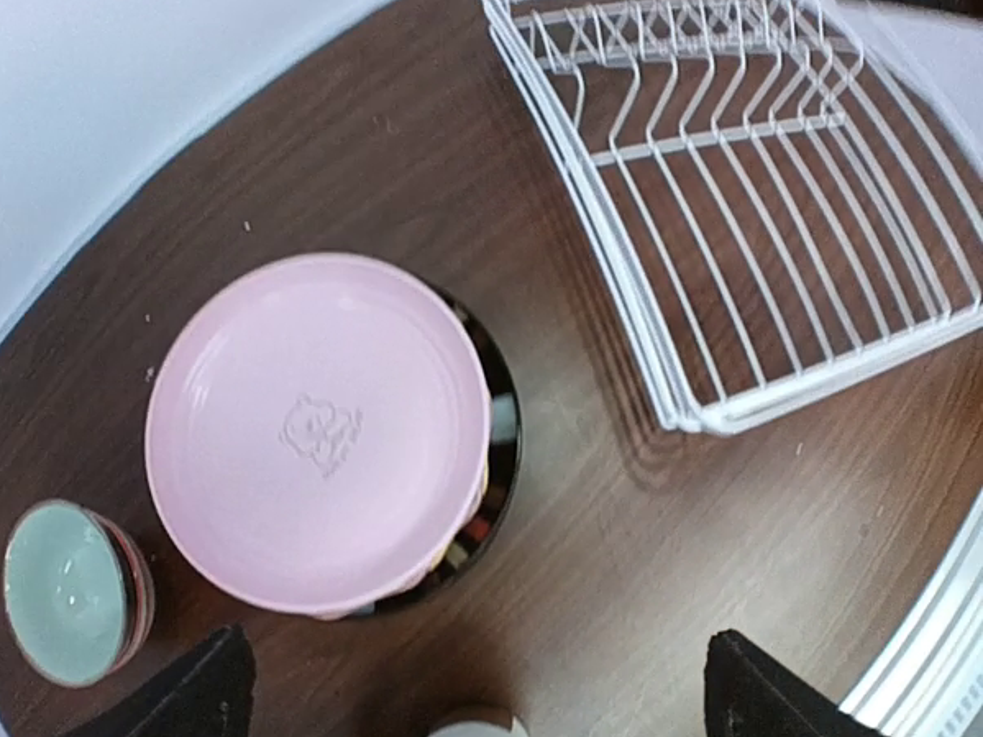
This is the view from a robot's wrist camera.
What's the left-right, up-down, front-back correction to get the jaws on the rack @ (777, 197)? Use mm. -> Right: 237 millimeters, then up: 65 millimeters, then forward: 343 millimeters.
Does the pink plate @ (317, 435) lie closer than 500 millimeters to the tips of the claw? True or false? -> True.
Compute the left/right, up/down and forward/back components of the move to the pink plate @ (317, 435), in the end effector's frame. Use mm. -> Left: 90 millimeters, then down: 65 millimeters, then forward: 199 millimeters.
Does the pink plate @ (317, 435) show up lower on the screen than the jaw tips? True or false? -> False.
